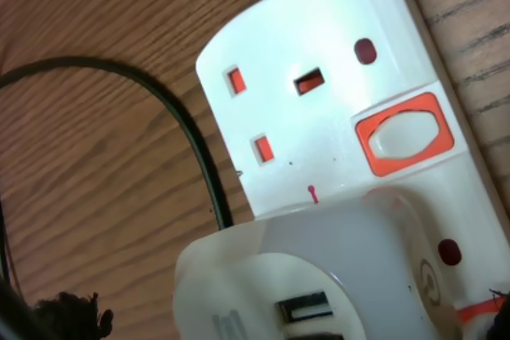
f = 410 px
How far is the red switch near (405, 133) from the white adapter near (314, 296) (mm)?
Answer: about 47 mm
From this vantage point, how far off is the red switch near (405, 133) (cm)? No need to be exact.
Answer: about 10 cm
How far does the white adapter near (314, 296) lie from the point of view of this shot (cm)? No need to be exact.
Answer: about 8 cm
